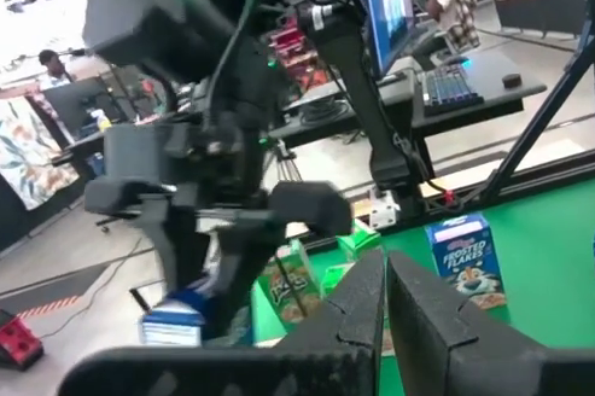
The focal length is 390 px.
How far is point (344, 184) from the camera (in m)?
3.186
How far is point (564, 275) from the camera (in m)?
0.507
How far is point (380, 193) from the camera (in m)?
0.848
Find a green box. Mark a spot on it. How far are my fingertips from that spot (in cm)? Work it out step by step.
Where the fingertips would meet: at (384, 266), depth: about 11.0 cm
Green box: at (292, 256), depth: about 55.5 cm
Forward = object depth - fingertip depth = 55.5 - 11.0 = 44.5 cm
Right of the fingertips: about -8.9 cm
Down from the fingertips: about 6.4 cm
Distance = sqrt(forward^2 + right^2 + down^2) = sqrt(44.5^2 + (-8.9)^2 + 6.4^2) = 45.8 cm
